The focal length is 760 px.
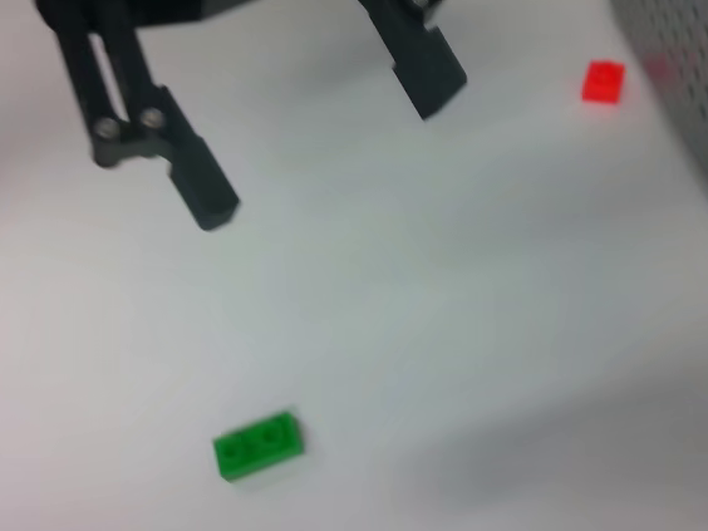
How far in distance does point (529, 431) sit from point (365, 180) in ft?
0.436

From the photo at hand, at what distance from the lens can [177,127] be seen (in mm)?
181

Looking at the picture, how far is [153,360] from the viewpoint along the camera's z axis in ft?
1.045

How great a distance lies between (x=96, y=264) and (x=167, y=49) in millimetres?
130

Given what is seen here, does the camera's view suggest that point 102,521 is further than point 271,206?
No

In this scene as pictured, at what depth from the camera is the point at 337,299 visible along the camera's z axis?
31.4cm

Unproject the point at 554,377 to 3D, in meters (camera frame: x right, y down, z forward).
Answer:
(0.074, 0.041, 0.279)

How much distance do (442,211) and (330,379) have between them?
87mm

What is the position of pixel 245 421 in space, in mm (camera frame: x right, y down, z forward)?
(-42, 61, 297)

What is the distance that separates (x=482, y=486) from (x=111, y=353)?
164 millimetres

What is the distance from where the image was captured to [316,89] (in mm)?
373

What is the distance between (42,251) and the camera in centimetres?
36.0

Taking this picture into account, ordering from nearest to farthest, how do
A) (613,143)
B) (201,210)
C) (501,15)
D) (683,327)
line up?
(201,210) < (683,327) < (613,143) < (501,15)

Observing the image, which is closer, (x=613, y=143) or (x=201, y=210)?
(x=201, y=210)

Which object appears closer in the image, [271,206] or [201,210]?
[201,210]

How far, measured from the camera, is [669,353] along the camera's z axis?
274 mm

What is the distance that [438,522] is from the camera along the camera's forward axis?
0.862 feet

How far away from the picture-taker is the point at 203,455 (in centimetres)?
29.4

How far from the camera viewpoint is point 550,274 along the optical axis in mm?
299

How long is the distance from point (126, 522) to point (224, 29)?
9.93 inches

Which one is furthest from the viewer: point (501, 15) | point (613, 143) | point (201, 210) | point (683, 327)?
point (501, 15)

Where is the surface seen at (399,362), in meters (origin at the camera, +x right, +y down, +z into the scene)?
(0.018, 0.038, 0.295)

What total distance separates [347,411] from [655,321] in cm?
12.0
